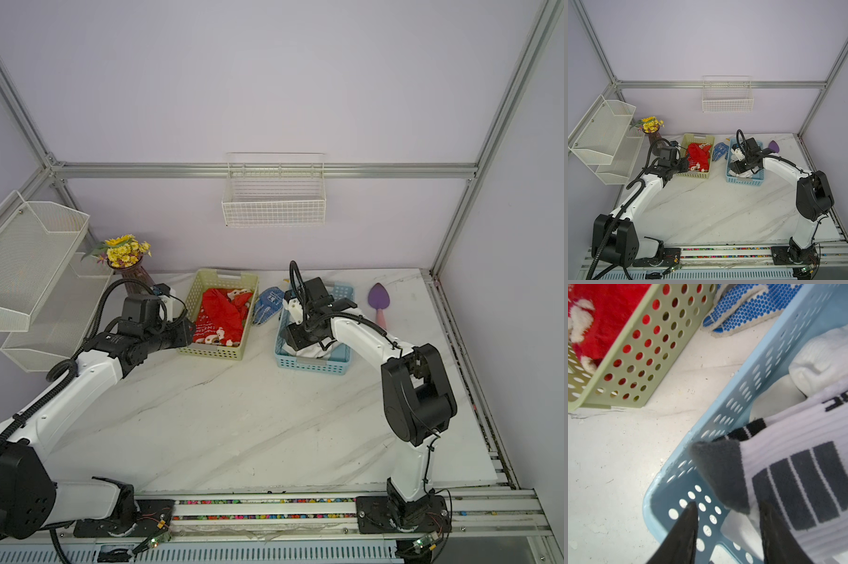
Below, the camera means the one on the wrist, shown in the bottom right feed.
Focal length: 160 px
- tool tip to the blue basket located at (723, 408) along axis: 46 mm
